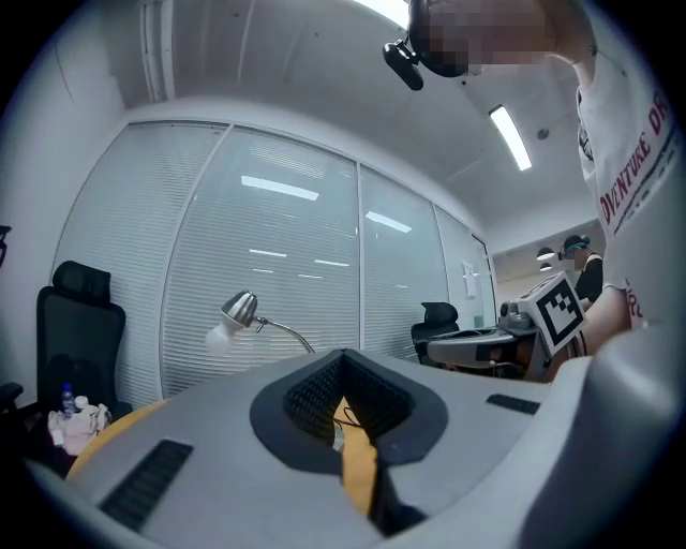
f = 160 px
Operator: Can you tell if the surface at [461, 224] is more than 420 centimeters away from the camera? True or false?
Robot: false
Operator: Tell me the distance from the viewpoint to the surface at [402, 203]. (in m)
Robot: Its depth is about 1.478 meters.
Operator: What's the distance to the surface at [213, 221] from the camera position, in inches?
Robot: Roughly 28.5 inches from the viewpoint.
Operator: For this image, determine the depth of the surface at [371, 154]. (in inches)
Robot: The camera is 58.3 inches from the surface at [371, 154].
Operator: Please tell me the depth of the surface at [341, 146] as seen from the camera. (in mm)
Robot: 1309 millimeters.
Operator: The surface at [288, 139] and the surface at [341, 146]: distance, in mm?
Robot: 509 millimeters
